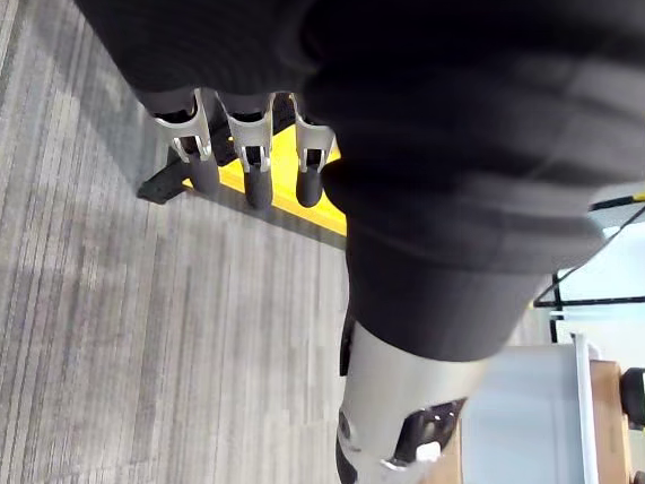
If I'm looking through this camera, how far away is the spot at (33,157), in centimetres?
49.5 centimetres.
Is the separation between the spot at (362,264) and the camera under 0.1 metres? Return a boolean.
True
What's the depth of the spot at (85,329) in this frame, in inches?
20.1 inches.
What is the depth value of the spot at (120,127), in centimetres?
58.7 centimetres.
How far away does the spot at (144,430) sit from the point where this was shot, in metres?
0.544 metres.
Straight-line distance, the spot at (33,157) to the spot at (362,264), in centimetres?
62.5 centimetres.
